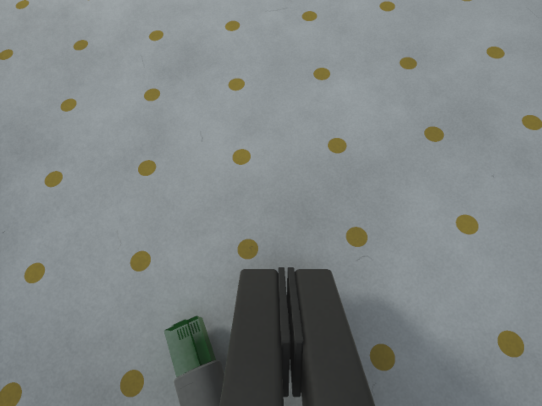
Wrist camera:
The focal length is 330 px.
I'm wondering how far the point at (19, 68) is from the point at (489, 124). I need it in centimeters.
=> 23.6 centimeters
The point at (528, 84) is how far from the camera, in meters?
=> 0.152 meters
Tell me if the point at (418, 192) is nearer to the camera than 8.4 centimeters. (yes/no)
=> No
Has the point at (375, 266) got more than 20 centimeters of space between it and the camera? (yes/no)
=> No
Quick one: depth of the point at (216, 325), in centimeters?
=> 11.8 centimeters
